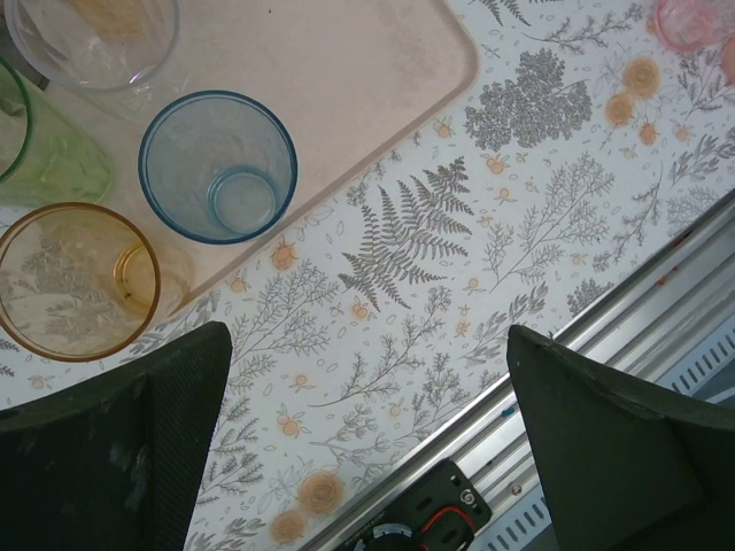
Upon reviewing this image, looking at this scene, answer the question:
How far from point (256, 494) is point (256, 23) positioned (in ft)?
1.32

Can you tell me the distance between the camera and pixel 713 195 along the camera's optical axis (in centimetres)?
45.4

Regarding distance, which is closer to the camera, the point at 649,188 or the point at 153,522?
the point at 153,522

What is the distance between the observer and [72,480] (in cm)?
7.1

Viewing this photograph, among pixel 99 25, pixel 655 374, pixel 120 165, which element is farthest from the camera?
pixel 655 374

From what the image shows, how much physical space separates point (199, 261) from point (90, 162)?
0.11 metres

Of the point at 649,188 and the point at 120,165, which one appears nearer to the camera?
the point at 120,165

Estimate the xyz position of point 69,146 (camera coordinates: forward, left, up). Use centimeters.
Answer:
(26.9, 17.7, 7.9)

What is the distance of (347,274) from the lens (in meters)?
0.40

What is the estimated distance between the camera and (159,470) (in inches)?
3.93

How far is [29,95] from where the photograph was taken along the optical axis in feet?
0.74

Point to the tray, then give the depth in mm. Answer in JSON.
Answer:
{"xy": [345, 69], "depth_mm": 390}

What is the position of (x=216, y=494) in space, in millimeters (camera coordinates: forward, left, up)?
(382, 126, -187)

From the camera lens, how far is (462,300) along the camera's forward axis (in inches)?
16.27

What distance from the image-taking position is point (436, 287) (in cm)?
40.9

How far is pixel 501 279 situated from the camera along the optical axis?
0.42 metres

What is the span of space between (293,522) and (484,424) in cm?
19.3

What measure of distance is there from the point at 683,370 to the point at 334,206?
38.8 cm
